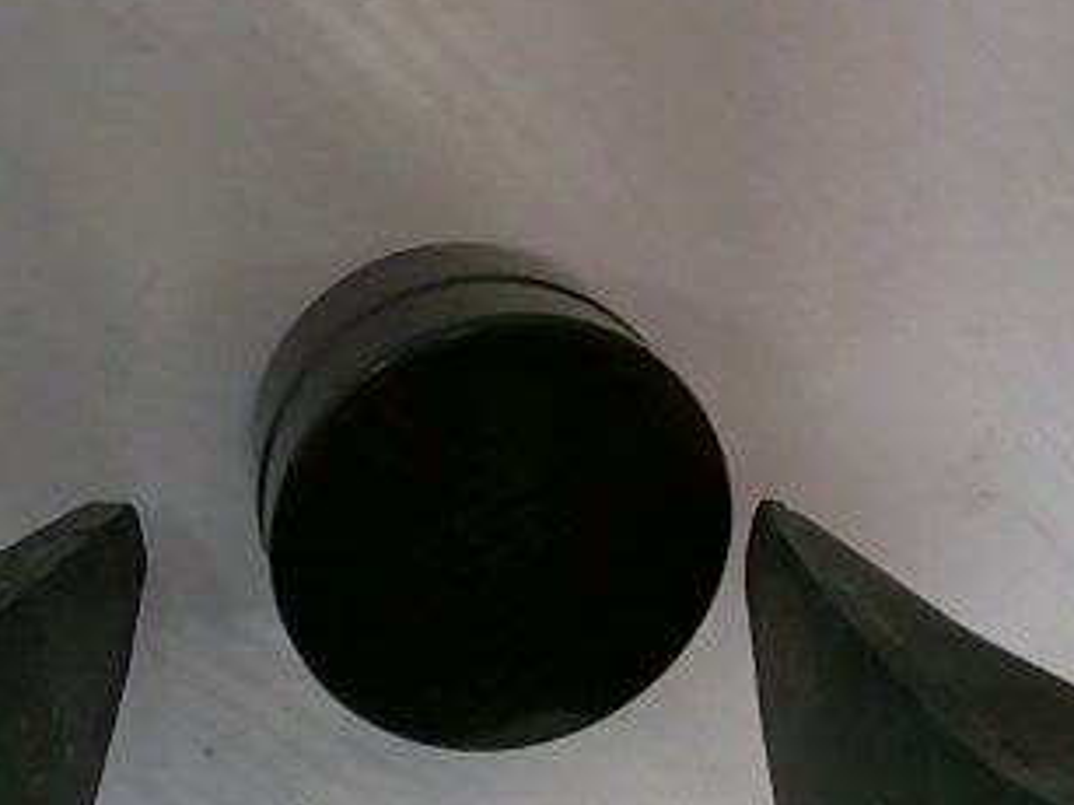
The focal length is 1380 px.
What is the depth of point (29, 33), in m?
0.135
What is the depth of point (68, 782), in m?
0.128
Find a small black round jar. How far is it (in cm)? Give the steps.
Location: (488, 540)
Opposite edges: (260, 500), (729, 500)
Apparent span = 729 - 260 = 469 px
Real span ≈ 4.5 cm
Depth = focal length · real span / apparent span = 1380 · 4.5 / 469 = 13.2 cm
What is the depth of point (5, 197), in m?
0.139
